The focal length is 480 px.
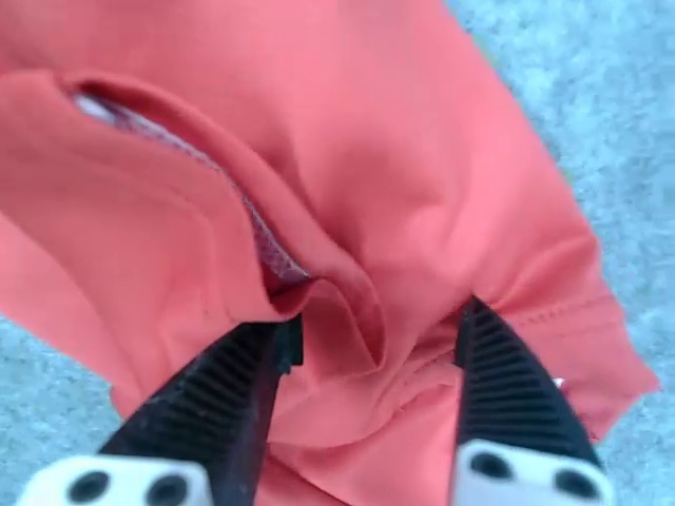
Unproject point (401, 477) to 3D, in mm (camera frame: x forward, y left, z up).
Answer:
(167, -24, -80)

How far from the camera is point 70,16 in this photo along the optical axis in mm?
109

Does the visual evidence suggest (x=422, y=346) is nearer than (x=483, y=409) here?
No

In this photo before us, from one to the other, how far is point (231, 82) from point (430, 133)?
49 mm

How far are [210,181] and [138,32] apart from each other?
37 millimetres

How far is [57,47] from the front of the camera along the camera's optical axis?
112mm

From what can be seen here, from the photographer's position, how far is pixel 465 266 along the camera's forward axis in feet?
0.427

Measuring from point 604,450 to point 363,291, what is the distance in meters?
0.125

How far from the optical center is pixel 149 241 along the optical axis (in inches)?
5.39

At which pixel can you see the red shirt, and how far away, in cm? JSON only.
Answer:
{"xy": [348, 158], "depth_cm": 12.0}

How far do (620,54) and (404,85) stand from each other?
2.05 inches

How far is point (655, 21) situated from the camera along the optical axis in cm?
10.9

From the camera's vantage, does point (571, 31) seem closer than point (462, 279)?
Yes

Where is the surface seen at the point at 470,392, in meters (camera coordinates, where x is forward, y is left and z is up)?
(0.095, -0.027, -0.029)

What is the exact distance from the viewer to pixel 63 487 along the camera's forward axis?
0.228ft

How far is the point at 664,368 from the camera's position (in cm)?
16.1

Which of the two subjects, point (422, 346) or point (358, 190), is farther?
point (422, 346)

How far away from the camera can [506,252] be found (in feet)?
0.426
